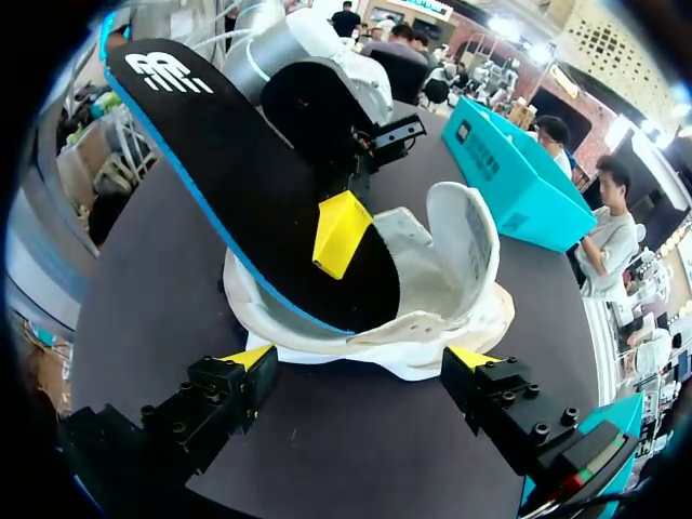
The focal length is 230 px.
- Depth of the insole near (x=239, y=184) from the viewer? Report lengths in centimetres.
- ~7.6 cm
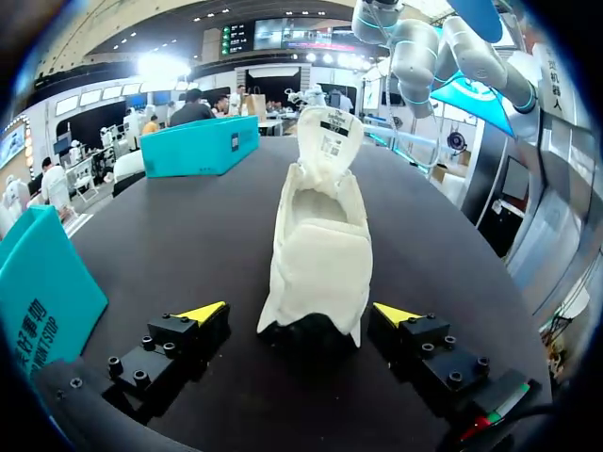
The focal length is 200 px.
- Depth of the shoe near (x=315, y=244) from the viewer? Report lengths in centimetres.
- ~10.5 cm
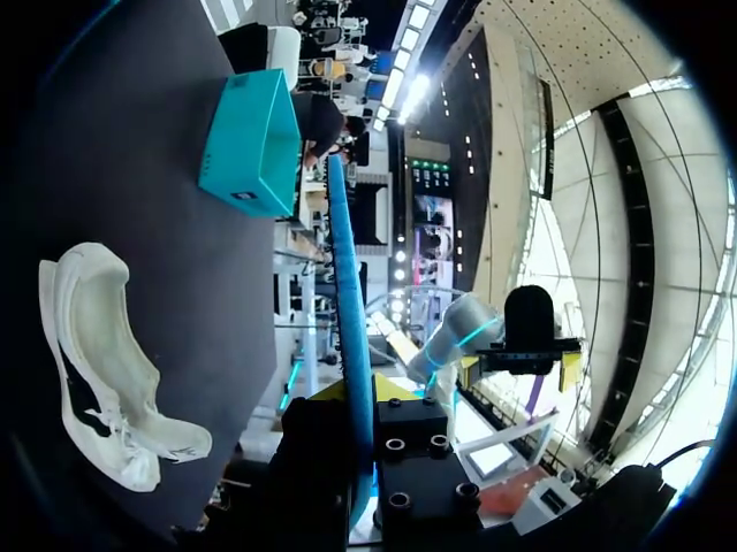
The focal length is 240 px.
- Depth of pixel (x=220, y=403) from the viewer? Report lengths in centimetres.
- ~45.7 cm
